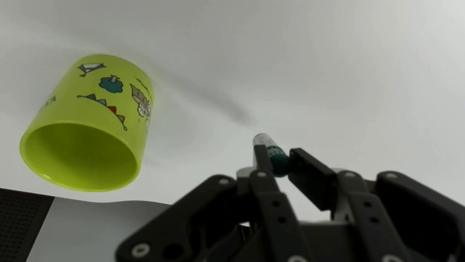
[INFO] max dimension of the cup: 124 mm
[INFO] grip width for the cup: 82 mm
[INFO] the cup camera range: 207 mm
